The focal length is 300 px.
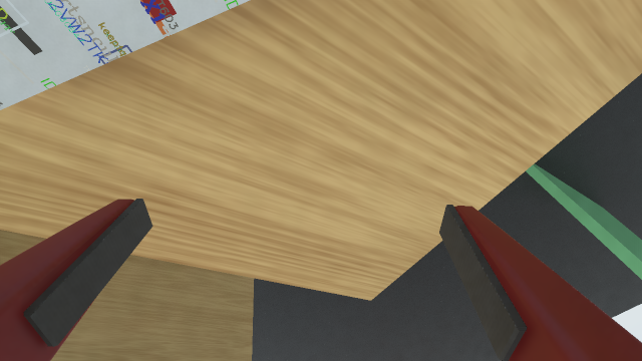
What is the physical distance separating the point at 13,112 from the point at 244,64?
9.4 centimetres

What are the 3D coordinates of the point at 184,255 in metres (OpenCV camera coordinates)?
(-0.087, 0.047, 0.191)

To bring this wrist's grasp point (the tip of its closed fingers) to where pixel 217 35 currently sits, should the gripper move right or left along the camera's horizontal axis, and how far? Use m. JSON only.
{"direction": "left", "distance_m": 0.031}

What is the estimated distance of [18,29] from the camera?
89mm

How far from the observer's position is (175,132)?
13.6 centimetres

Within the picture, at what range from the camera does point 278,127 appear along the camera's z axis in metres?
0.14

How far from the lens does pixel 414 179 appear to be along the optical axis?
17.8cm

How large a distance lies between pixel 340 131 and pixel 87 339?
43.7 cm

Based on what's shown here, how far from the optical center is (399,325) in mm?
2522

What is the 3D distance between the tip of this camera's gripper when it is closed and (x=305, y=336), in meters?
2.62

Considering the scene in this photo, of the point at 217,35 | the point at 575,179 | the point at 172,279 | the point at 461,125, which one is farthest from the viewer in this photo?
the point at 575,179

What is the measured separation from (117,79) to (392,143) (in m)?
0.13

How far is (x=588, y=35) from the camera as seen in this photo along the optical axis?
135 millimetres

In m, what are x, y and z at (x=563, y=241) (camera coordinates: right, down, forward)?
(1.633, 0.409, 2.027)

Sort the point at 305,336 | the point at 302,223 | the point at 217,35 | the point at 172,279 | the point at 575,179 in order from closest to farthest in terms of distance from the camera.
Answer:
the point at 217,35 → the point at 302,223 → the point at 172,279 → the point at 575,179 → the point at 305,336

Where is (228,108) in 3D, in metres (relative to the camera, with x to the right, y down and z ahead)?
(-0.041, -0.032, 0.133)

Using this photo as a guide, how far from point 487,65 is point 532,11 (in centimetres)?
2.5

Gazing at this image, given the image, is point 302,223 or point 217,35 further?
point 302,223

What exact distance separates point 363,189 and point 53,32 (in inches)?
5.70

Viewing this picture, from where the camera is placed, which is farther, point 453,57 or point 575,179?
point 575,179

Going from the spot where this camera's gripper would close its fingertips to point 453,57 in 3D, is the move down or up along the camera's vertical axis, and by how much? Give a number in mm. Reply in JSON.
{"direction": "up", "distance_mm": 65}

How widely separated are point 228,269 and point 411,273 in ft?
6.57

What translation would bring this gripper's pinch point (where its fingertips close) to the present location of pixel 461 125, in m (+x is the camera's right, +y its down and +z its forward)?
(0.082, -0.039, 0.068)

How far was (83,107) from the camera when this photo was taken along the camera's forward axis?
12.3 centimetres

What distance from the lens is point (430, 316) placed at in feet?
8.19

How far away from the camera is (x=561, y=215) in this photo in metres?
1.83

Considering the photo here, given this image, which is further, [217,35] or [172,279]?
[172,279]
